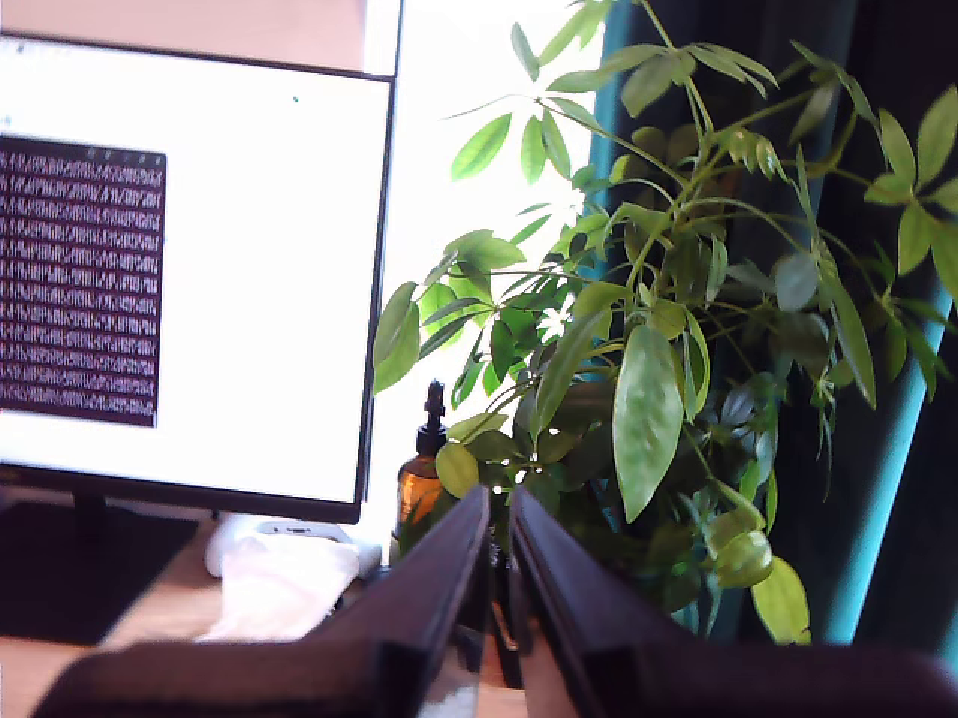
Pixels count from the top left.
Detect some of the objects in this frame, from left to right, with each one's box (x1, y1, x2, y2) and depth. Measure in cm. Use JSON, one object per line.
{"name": "black computer monitor", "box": [0, 34, 394, 522], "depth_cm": 49.8}
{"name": "white game controller", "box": [205, 515, 382, 577], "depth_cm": 62.1}
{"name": "amber dropper bottle", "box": [395, 380, 446, 536], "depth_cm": 61.3}

